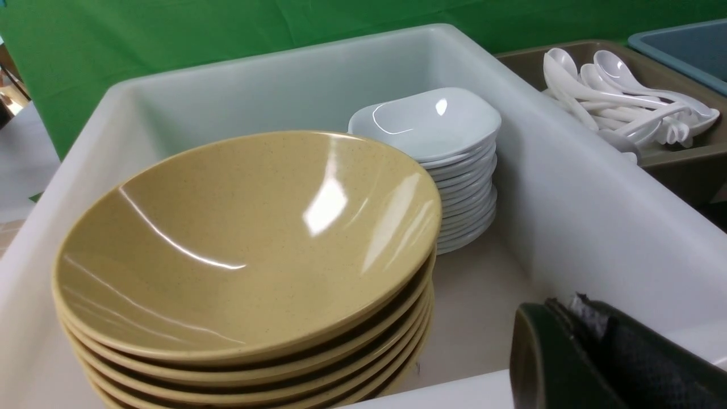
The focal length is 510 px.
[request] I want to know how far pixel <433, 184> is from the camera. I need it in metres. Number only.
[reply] 0.310
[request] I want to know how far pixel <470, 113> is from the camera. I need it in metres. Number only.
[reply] 0.452
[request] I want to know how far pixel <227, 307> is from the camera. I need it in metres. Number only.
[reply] 0.348
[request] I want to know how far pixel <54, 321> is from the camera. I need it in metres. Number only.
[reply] 0.325
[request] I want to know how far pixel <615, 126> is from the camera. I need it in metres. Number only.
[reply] 0.522
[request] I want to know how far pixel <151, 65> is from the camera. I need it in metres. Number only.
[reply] 0.612
